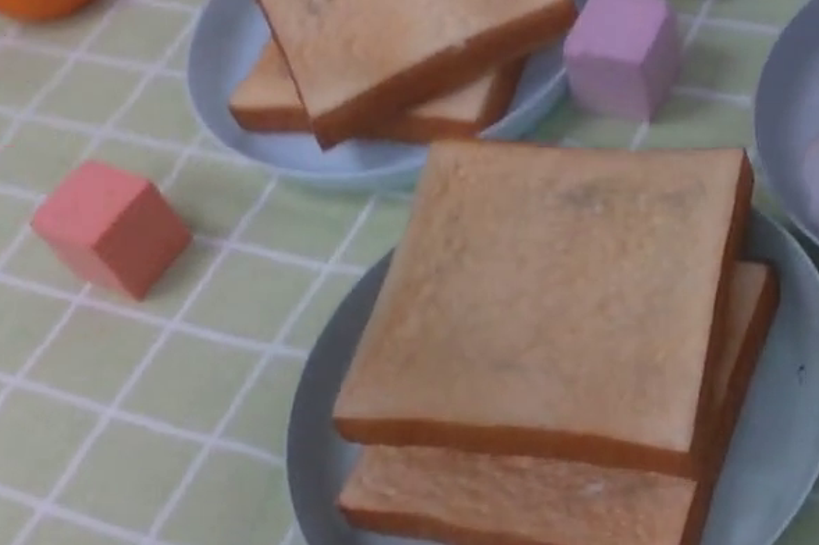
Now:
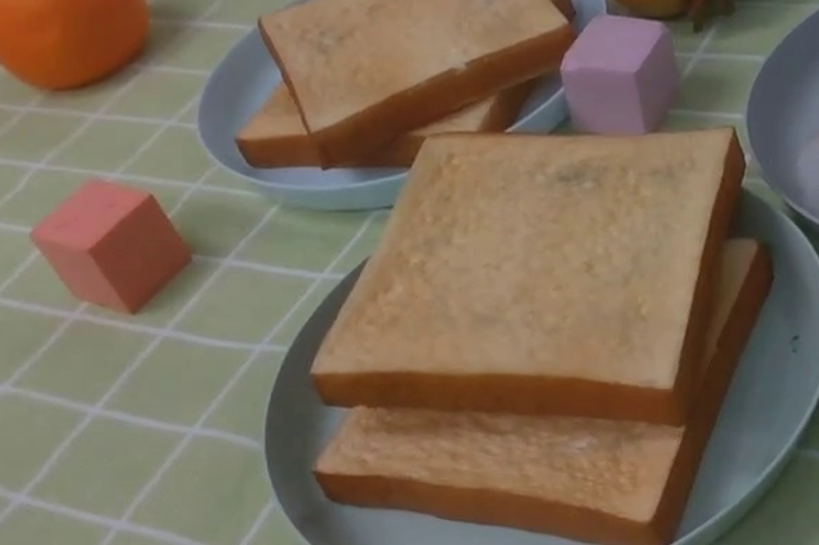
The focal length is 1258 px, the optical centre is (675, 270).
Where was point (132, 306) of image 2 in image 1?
[137, 293]
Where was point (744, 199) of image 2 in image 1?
[752, 220]
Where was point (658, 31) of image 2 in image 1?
[662, 11]
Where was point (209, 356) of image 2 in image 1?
[219, 354]
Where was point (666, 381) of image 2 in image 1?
[683, 442]
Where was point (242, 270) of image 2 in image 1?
[246, 255]
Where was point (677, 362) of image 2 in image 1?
[693, 421]
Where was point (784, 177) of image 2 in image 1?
[790, 181]
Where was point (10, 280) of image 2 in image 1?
[8, 252]
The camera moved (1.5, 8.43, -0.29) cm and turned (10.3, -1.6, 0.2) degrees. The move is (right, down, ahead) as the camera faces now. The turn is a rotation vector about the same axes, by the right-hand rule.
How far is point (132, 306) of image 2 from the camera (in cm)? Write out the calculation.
Match in image 1: (137, 293)
Lens distortion: small
Without the rotation = (137, 293) rotated by (-10.3, 1.6, -0.2) degrees = (168, 523)
Parallax in y = 523 - 306 = 217 px
Pixels from centre = 523 - 270 = 253 px
Depth = (focal length · move down - pixels from centre · move ahead) / parallax = (1258 · 8.43 - 253 · (-0.29)) / 217 = (10604.94 - (-73.37)) / 217 = 10678.31 / 217 = 49.2 cm
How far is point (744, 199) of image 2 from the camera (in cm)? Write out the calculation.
Match in image 1: (752, 220)
Lens distortion: small
Without the rotation = (752, 220) rotated by (-10.3, 1.6, -0.2) degrees = (789, 447)
Parallax in y = 447 - 199 = 248 px
Pixels from centre = 447 - 270 = 177 px
Depth = (focal length · move down - pixels from centre · move ahead) / parallax = (1258 · 8.43 - 177 · (-0.29)) / 248 = (10604.94 - (-51.33)) / 248 = 10656.27 / 248 = 43.0 cm
